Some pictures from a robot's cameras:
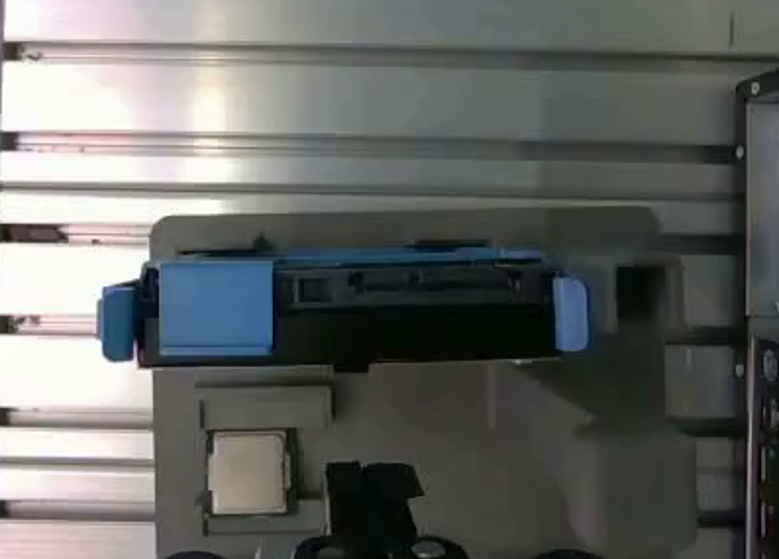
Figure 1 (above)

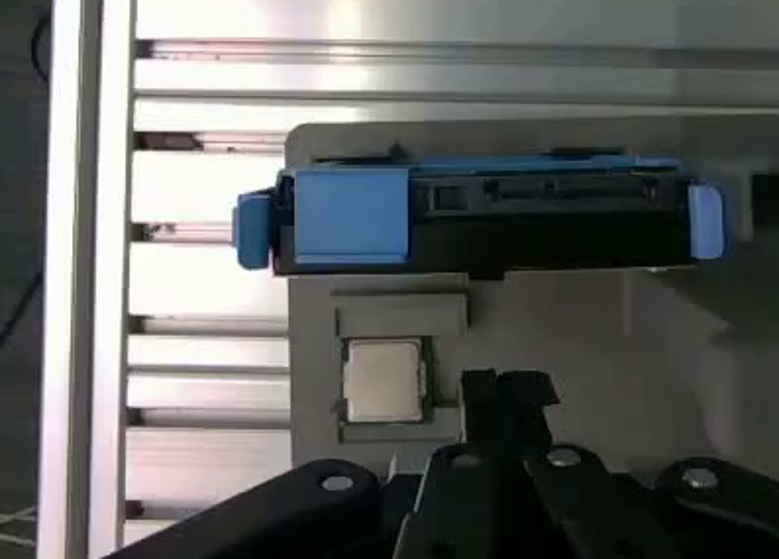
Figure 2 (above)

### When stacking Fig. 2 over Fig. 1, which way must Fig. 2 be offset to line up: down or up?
Down

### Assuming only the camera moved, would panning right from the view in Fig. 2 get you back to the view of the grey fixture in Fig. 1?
Yes

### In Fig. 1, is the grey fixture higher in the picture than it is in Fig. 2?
No

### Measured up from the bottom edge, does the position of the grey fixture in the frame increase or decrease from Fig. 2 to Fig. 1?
Decrease

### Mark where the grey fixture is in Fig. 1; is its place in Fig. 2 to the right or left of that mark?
Right

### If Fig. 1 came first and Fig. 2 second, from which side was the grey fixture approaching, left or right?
Left

